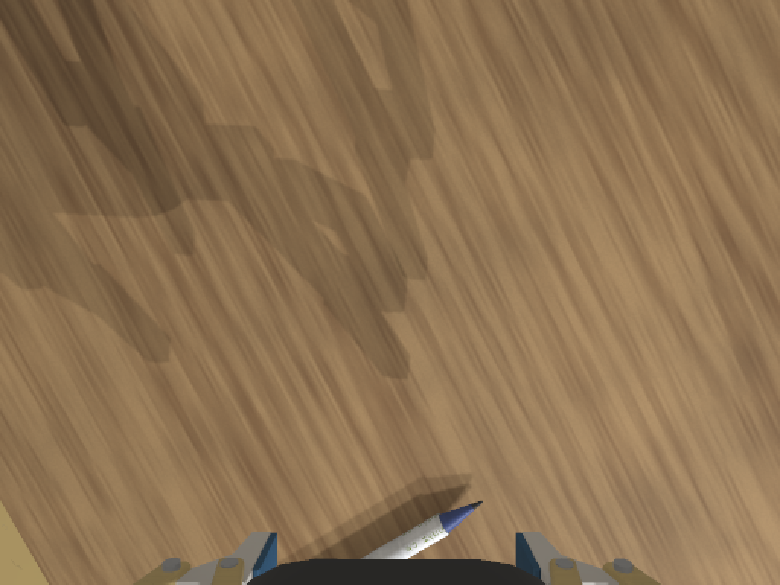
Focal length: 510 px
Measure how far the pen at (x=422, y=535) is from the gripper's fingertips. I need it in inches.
1.6 in
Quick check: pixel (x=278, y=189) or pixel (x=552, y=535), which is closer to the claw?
Pixel (x=552, y=535)
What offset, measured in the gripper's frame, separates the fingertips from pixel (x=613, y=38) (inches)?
Right by 3.0 in, up by 6.5 in and forward by 0.9 in
